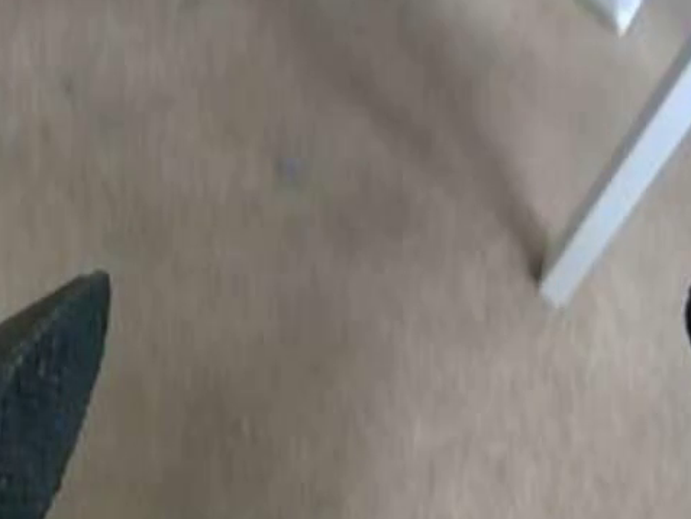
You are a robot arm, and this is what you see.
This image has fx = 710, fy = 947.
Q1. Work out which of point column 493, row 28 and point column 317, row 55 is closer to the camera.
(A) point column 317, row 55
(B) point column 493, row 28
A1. A

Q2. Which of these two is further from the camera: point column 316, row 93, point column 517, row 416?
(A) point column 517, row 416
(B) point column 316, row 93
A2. B

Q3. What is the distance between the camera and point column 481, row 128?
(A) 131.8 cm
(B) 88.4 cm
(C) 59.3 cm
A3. B

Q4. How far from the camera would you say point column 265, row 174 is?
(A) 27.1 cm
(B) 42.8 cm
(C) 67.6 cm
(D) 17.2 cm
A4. C

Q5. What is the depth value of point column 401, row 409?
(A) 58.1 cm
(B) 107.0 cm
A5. A

